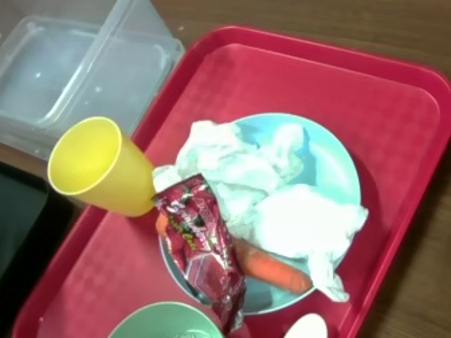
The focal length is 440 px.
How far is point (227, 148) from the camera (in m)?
0.376
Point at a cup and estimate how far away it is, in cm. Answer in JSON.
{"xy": [94, 144], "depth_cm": 40.4}
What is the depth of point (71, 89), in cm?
39.3
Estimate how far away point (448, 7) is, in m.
0.419
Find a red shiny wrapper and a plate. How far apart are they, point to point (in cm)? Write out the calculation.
Red shiny wrapper: at (199, 239), depth ~ 35.5 cm
Plate: at (330, 173), depth ~ 37.7 cm
Offset across the image ~ 12.2 cm
Depth offset = 37.7 - 35.5 = 2.2 cm
Straight-line distance = sqrt(offset across the image**2 + depth offset**2) = sqrt(12.2**2 + 2.2**2) = 12.4 cm
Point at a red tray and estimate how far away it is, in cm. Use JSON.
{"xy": [384, 101], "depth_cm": 39.8}
